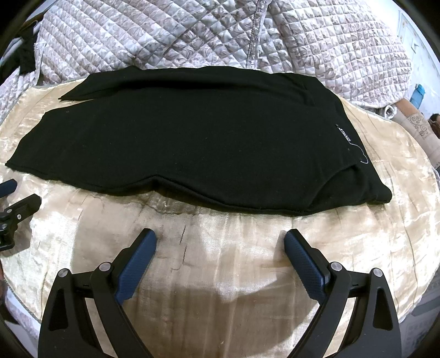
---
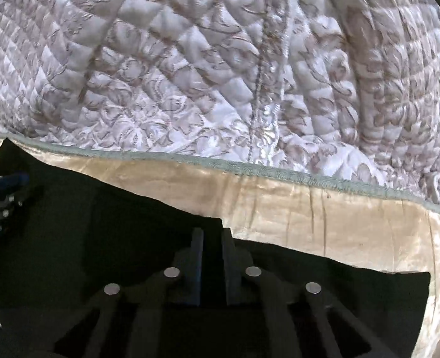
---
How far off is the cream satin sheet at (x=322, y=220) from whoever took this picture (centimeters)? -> 13.0 cm
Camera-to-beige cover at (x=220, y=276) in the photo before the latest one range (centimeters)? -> 9.7 cm
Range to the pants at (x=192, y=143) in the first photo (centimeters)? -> 15.1 cm
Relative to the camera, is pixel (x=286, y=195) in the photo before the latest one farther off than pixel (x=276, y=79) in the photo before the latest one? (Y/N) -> N
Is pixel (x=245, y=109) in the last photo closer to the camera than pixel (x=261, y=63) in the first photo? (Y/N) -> Y
